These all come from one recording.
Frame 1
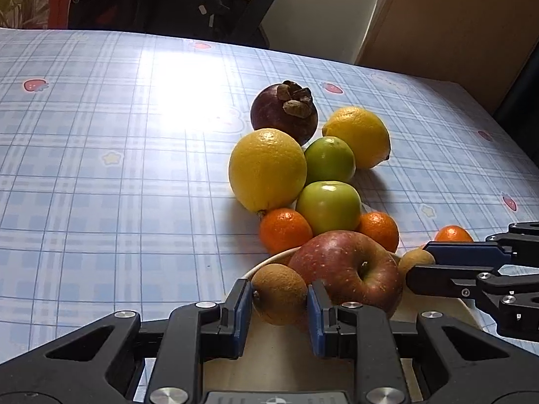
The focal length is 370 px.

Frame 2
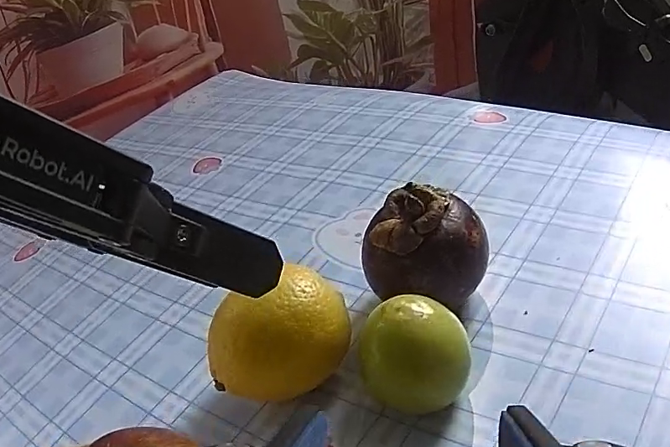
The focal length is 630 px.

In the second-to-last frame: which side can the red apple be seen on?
Right.
